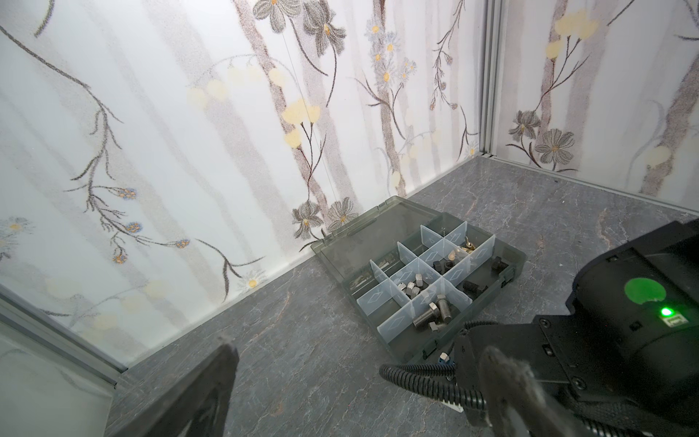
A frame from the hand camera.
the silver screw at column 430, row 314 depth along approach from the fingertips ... 9.5 in
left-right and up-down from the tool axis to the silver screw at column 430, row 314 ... 5.2 in to the right, then 9.6 in down
